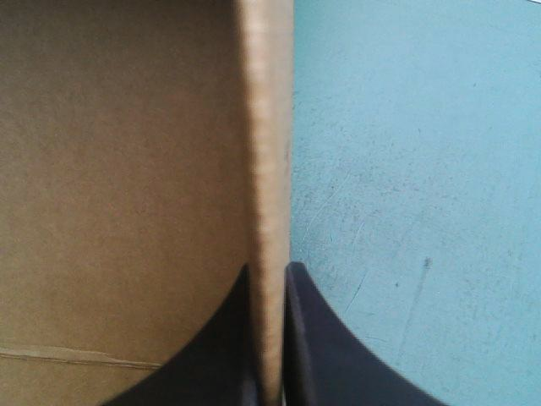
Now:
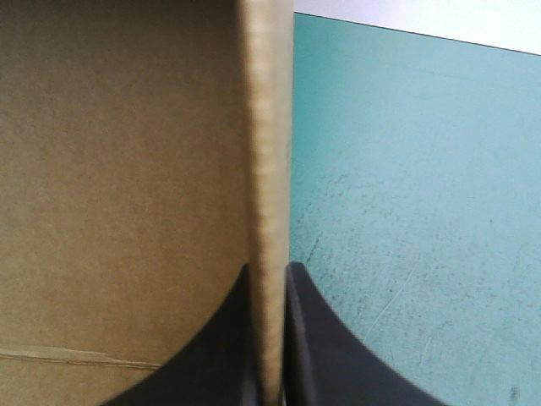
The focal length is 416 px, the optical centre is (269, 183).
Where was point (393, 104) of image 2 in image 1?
[342, 27]
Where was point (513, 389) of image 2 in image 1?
[426, 259]
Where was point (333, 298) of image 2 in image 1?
hidden
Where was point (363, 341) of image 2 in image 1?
[308, 227]
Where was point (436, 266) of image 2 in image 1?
[371, 166]
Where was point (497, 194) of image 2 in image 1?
[426, 106]
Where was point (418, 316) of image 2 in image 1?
[354, 206]
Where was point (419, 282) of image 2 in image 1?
[357, 180]
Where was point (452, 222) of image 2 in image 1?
[387, 130]
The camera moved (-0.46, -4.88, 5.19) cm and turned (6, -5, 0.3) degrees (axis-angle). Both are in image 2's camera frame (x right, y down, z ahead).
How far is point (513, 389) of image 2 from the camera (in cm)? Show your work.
In image 1: (426, 259)
Lens distortion: small
Without the rotation = (426, 259) rotated by (-6, 5, -0.3) degrees = (474, 308)
Disparity in y = 308 - 389 = -81 px
Pixels from centre = 308 - 183 = 125 px
Depth = (focal length · move down - pixels from centre · move ahead) / disparity = (416 · (-4.88) - 125 · 5.19) / (-81) = (-2030.08 - 648.75) / (-81) = -2678.83 / (-81) = 33.1 cm
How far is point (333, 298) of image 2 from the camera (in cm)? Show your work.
In image 1: hidden, so can't triangulate
Depth by eye ≈ 38.7 cm
